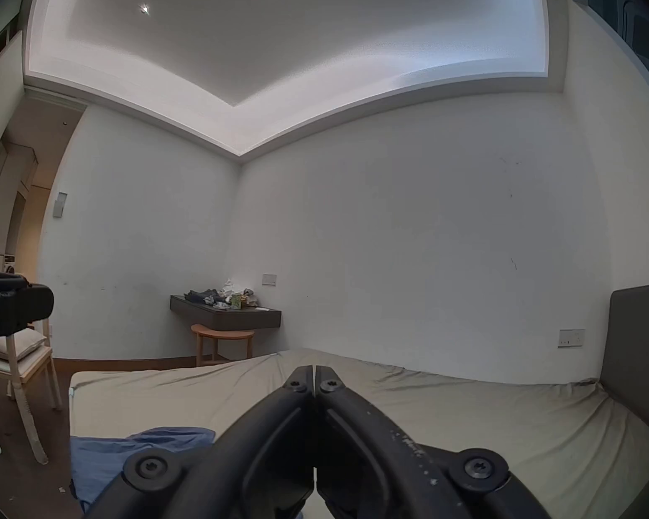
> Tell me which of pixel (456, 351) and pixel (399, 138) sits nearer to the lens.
pixel (456, 351)
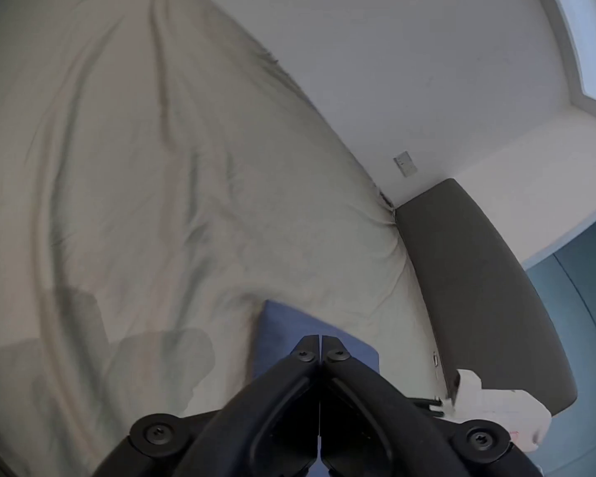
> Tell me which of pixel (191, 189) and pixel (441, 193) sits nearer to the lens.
pixel (191, 189)
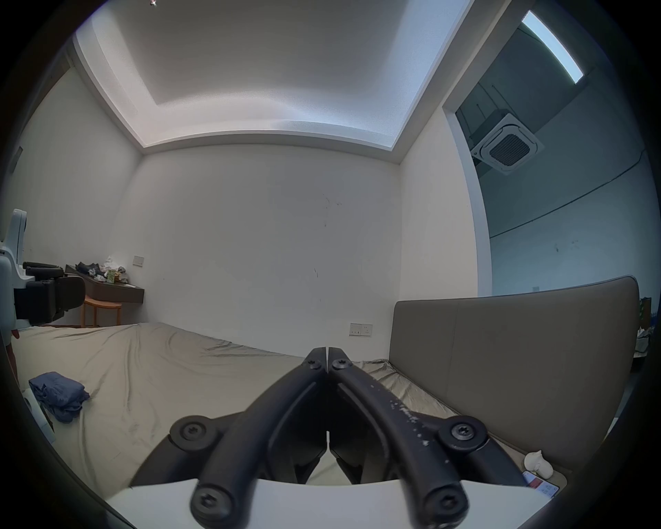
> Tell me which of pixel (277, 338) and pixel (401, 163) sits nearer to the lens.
pixel (277, 338)
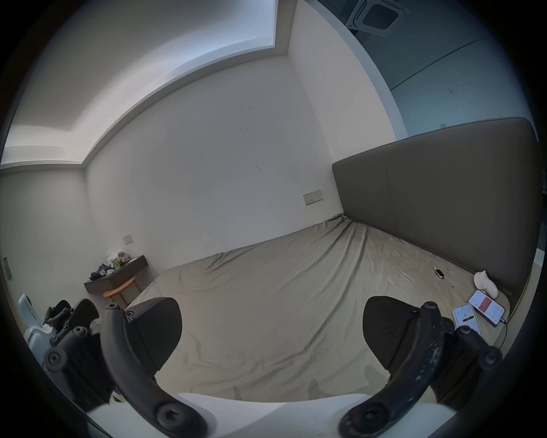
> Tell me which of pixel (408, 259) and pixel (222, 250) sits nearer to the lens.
pixel (408, 259)
